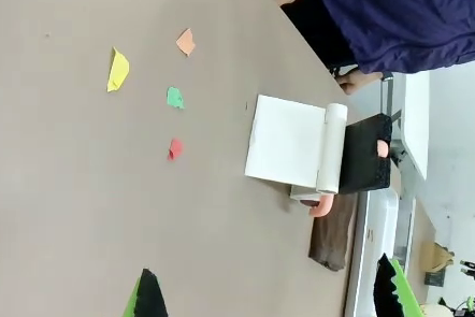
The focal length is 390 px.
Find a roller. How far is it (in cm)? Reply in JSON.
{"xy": [333, 148], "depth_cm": 44.7}
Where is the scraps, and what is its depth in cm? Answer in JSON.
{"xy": [119, 70], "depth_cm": 29.6}
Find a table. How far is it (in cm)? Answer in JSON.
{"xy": [29, 221], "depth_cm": 23.7}
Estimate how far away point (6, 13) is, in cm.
20.9
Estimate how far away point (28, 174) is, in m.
0.24
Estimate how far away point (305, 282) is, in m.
0.60
